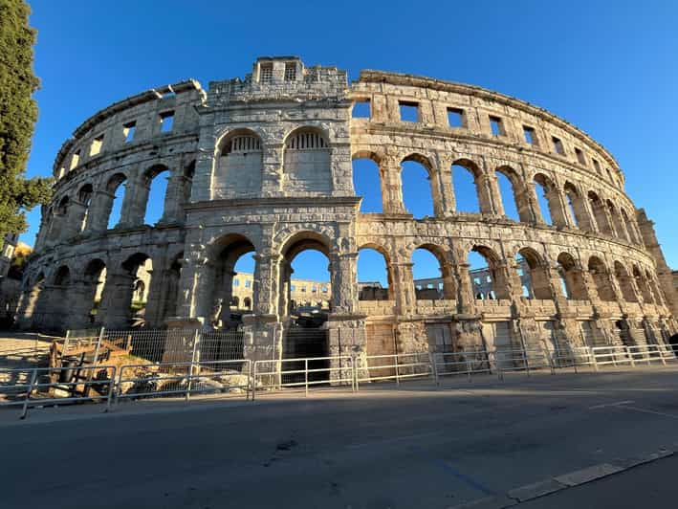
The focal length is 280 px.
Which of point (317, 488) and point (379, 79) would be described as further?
point (379, 79)

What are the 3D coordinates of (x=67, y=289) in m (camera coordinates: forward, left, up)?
(16.08, 15.65, -2.01)

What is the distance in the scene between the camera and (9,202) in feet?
35.7

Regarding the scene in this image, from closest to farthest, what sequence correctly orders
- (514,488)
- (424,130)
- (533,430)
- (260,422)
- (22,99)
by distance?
(514,488) → (533,430) → (260,422) → (22,99) → (424,130)

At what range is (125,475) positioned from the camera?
2951 mm

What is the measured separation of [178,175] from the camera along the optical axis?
54.3 ft

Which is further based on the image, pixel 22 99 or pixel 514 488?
pixel 22 99

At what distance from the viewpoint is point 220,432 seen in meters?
4.38

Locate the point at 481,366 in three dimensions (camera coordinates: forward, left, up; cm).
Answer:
(1302, -665, -524)

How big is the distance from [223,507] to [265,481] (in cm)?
52

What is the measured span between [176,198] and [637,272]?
1271 inches

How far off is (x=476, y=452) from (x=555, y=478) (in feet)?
2.81

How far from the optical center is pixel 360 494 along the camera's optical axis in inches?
97.0

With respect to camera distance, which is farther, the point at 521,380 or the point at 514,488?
the point at 521,380

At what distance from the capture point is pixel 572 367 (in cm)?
1356

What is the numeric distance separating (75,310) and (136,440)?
630 inches

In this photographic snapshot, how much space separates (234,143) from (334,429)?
14235mm

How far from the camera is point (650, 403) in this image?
550 centimetres

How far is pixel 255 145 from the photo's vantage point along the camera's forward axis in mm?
14398

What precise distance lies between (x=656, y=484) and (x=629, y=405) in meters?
4.10

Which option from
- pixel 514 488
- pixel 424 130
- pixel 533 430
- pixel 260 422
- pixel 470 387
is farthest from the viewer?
pixel 424 130

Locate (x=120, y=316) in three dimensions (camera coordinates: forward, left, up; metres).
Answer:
(14.73, 11.51, -3.26)

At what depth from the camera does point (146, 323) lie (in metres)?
13.7
